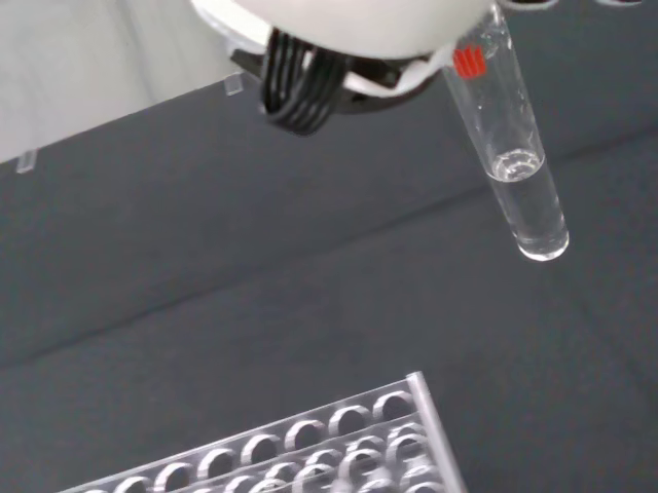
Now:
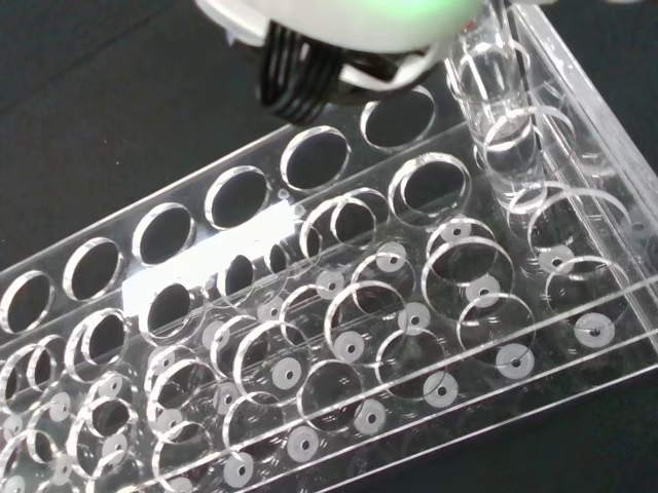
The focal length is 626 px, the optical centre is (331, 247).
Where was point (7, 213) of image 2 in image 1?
[73, 422]
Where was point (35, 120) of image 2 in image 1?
[102, 354]
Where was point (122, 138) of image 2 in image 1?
[166, 380]
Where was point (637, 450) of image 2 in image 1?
out of view
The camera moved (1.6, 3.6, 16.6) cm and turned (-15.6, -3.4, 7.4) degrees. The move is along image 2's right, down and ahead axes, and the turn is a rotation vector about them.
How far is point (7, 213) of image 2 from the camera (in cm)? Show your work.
Same point in image 1: (73, 422)
Lens distortion: small
Without the rotation = (73, 422) rotated by (15.6, 3.4, -7.4) degrees = (138, 273)
Disparity in x = 138 − 7 = 131 px
Pixels from centre = 138 − 331 = -193 px
Depth = (focal length × move right − pixels from centre × move ahead) / disparity = (626 × 1.6 − (-193) × 16.6) / 131 = (1001.6 − (-3203.8)) / 131 = 4205.4 / 131 = 32.1 cm
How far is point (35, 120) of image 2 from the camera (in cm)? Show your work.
Same point in image 1: (102, 354)
Lens distortion: small
Without the rotation = (102, 354) rotated by (15.6, 3.4, -7.4) degrees = (151, 208)
Disparity in x = 151 − 35 = 116 px
Pixels from centre = 151 − 331 = -180 px
Depth = (focal length × move right − pixels from centre × move ahead) / disparity = (626 × 1.6 − (-180) × 16.6) / 116 = (1001.6 − (-2988)) / 116 = 3989.6 / 116 = 34.4 cm
